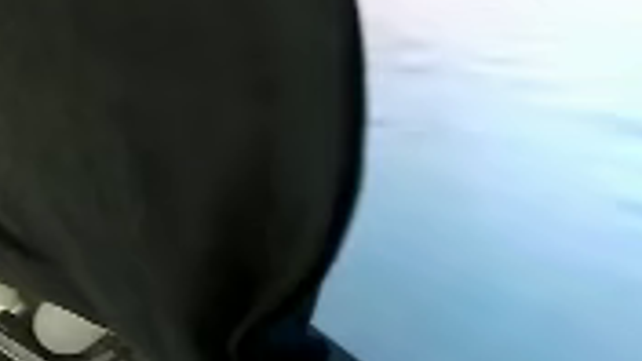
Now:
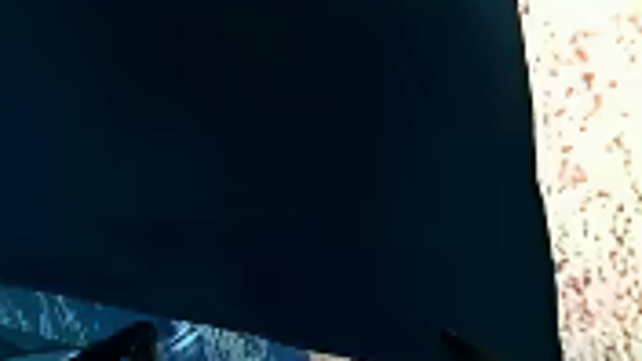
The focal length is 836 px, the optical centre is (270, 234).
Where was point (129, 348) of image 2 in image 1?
on the gripper
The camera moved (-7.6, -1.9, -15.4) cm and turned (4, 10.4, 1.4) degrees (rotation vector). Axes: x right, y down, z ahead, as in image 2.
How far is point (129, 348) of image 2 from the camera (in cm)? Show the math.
Match in image 1: it moves with the camera, so can't triangulate
Estimated depth: about 18.9 cm
